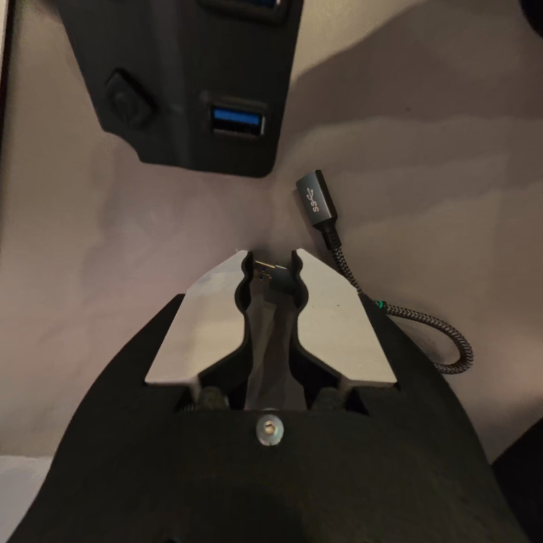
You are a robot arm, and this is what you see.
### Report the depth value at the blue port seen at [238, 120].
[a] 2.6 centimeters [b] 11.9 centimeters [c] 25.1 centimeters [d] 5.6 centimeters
d

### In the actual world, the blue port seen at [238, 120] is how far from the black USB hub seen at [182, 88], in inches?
0.5 inches.

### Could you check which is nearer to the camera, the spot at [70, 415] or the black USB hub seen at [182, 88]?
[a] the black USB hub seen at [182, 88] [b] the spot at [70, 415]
a

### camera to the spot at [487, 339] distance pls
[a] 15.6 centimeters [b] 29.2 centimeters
a

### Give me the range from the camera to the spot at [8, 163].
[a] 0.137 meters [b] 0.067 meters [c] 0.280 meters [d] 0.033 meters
a

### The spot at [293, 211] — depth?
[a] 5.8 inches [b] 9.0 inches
a

